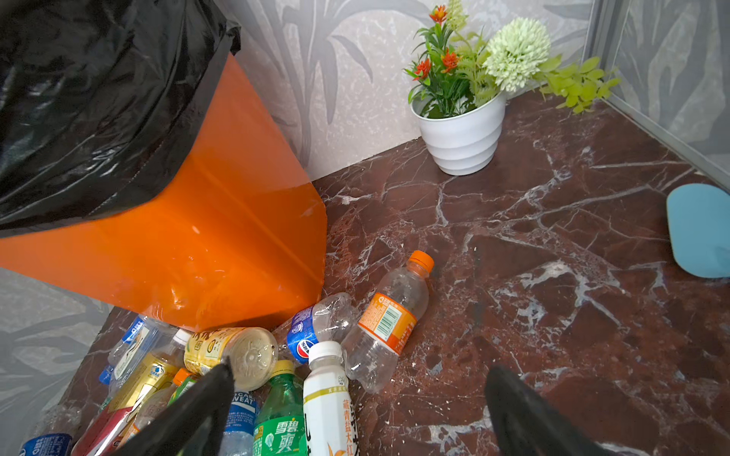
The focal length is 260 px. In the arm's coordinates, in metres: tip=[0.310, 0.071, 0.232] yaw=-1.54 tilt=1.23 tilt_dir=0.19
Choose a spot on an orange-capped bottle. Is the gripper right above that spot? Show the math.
Orange-capped bottle: pixel (389, 319)
Where the gripper would land: (450, 436)
Error right in the picture ≈ -0.032 m
Error up in the picture ≈ 0.092 m
Picture right, in the arm's axes = (cos(yaw), sin(yaw)) = (cos(-1.54), sin(-1.54)) = (0.031, -1.000)
Picture up, in the arm's axes = (-sin(yaw), cos(yaw)) = (1.000, 0.031)
Move = error right × picture right + error up × picture up = -0.032 × (0.031, -1.000) + 0.092 × (1.000, 0.031) = (0.091, 0.035) m
New position = tip + move = (0.310, 0.071) + (0.091, 0.035) = (0.401, 0.106) m
Length of the move = √(0.091² + 0.035²) = 0.097 m
Lined up (within 0.02 m)? 0.097 ≥ 0.02, so no
